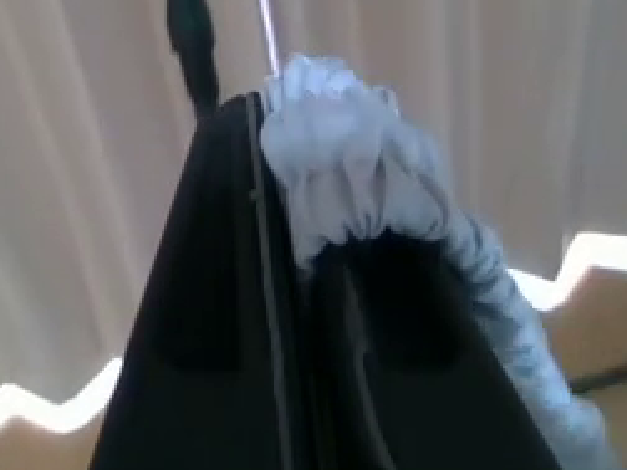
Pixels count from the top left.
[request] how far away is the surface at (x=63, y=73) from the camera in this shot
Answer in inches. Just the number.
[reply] 33.6
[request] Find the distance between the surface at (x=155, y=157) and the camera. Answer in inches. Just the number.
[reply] 39.5
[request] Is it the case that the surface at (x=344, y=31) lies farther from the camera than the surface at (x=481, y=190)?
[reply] nope
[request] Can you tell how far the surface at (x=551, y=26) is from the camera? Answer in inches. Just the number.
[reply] 39.8
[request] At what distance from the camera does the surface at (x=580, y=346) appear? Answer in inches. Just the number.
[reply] 51.8
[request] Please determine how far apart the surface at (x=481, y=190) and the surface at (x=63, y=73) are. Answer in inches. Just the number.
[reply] 24.5
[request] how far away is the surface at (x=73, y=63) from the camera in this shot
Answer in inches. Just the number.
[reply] 33.2
